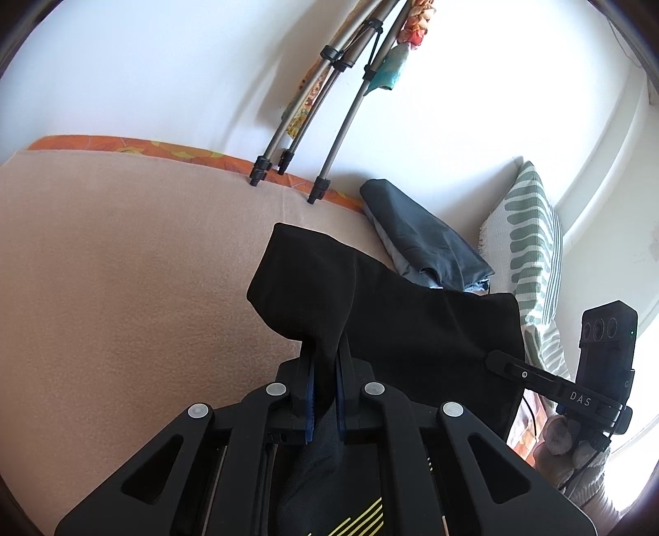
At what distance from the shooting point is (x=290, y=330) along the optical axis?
113 mm

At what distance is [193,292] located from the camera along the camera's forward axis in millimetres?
210

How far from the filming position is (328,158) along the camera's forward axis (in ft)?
1.288

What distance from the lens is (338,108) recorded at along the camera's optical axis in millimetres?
417

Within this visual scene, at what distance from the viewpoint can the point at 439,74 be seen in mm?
375

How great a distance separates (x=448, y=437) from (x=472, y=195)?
795mm

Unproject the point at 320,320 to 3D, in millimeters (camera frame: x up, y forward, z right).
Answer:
(-21, 109, -2)

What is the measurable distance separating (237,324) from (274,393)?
5.85 inches

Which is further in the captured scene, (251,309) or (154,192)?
(154,192)

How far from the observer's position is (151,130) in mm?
341

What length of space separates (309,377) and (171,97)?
498mm

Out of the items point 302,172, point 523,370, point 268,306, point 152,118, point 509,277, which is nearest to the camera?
point 268,306

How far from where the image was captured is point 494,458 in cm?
4.4

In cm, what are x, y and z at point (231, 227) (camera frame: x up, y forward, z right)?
(5.7, 29.7, -11.6)

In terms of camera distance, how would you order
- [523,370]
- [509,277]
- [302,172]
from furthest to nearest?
[509,277]
[302,172]
[523,370]

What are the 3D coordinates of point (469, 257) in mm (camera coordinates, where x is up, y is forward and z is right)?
(34, 471, 305)

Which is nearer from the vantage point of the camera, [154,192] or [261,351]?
[261,351]

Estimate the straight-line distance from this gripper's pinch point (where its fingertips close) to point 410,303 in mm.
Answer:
79

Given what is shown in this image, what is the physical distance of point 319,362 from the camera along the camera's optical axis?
0.102 metres

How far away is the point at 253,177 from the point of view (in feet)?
1.234

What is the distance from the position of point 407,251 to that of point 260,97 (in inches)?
14.82

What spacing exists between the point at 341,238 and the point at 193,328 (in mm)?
278

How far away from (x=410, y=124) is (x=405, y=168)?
11.5 centimetres

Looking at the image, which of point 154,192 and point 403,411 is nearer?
point 403,411

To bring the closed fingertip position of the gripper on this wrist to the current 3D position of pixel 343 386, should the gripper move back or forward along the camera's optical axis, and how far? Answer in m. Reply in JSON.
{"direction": "back", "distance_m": 0.050}

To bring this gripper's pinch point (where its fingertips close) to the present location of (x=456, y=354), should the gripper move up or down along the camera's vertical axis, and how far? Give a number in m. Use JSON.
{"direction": "down", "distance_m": 0.028}

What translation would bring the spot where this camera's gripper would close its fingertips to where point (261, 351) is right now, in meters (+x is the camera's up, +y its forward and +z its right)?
(-0.033, 0.075, -0.054)
